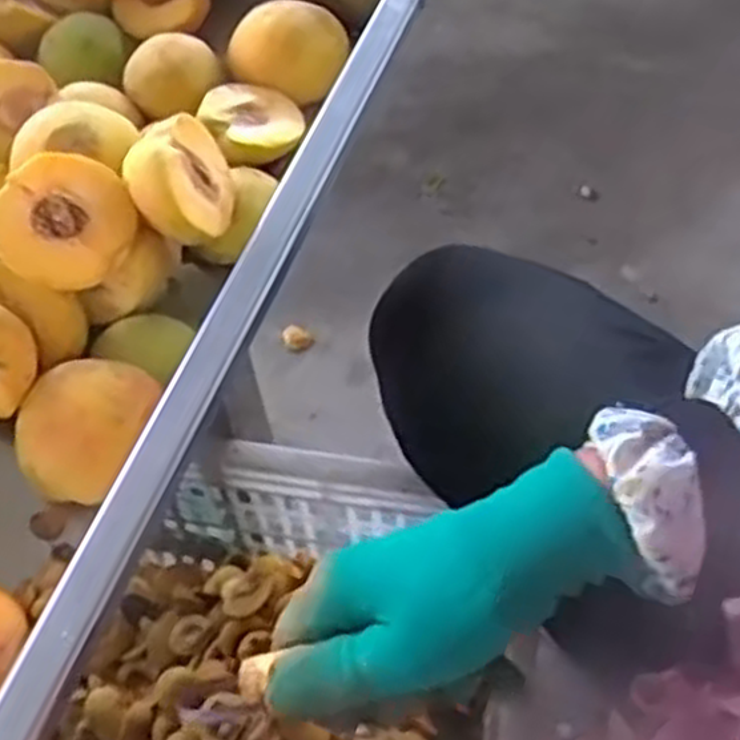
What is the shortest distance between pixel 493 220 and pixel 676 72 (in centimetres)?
35.5

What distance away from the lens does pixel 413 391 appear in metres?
0.61

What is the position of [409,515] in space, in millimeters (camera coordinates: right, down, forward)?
(25, 91, 647)

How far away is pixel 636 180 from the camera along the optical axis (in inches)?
41.77

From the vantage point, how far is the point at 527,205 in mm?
1049

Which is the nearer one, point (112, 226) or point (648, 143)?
point (112, 226)

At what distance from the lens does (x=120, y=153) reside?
50.0 centimetres

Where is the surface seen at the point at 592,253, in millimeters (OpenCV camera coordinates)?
(234, -124, 1020)

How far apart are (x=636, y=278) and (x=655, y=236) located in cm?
5.8

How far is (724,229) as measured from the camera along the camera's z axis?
1037 millimetres

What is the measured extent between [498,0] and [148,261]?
83.7 cm

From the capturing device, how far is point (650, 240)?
1019mm

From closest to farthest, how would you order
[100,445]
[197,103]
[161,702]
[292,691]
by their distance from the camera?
[292,691]
[100,445]
[197,103]
[161,702]

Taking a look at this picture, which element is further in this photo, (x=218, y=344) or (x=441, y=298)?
(x=441, y=298)

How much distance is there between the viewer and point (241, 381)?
60.7 cm

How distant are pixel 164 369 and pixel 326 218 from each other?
0.59 m

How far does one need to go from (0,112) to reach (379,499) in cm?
32.4

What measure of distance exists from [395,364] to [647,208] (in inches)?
21.42

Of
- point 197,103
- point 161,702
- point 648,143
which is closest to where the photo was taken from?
point 197,103

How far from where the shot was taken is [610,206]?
3.439ft

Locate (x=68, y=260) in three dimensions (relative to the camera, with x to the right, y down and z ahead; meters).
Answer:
(-0.144, -0.053, 0.463)

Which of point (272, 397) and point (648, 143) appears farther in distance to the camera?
point (648, 143)

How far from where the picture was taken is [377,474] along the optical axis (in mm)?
620
